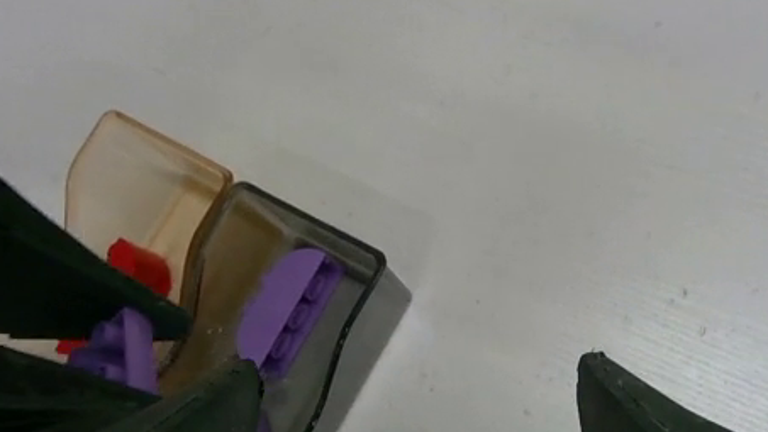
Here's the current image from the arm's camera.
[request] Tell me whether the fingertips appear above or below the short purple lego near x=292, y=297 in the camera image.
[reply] In the camera image, the fingertips are below the short purple lego near x=292, y=297.
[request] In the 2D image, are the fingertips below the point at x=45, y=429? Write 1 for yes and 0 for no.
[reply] 0.
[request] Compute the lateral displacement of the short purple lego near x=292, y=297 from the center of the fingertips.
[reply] Roughly 6.1 cm left.
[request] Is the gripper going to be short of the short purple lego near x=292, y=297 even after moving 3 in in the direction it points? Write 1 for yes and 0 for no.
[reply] 1
